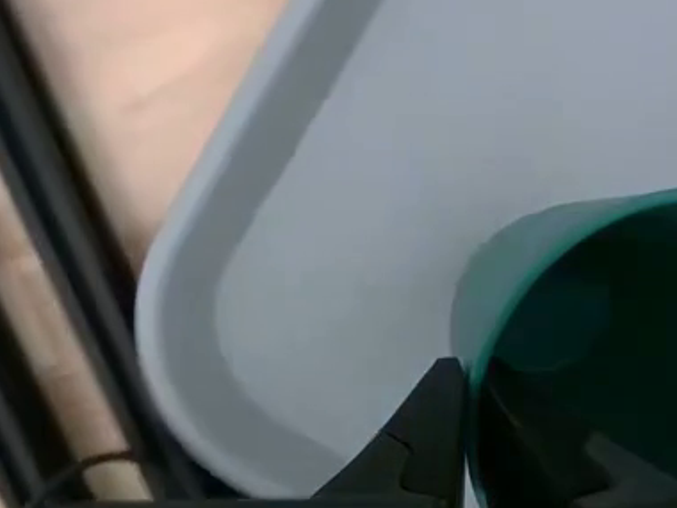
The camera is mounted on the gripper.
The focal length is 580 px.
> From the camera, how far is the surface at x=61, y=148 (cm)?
about 23 centimeters
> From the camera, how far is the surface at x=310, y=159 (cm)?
about 22 centimeters
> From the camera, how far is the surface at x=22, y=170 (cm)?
about 22 centimeters
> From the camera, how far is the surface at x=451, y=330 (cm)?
about 22 centimeters
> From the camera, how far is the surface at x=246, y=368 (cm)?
about 24 centimeters
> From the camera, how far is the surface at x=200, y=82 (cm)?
about 23 centimeters
